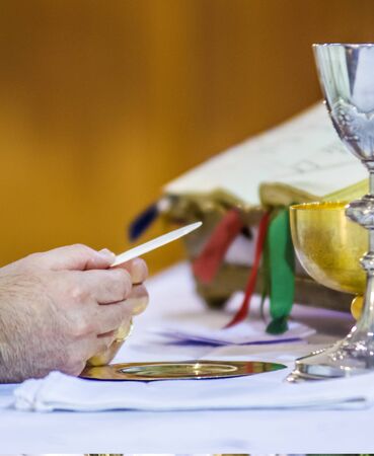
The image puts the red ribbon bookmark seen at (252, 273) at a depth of 1.82 m.
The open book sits 1.94 m from the camera.
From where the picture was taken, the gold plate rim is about 1.49 m away.
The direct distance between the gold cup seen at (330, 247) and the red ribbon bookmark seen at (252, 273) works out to 0.26 m.
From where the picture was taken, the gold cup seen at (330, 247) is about 1.57 m away.
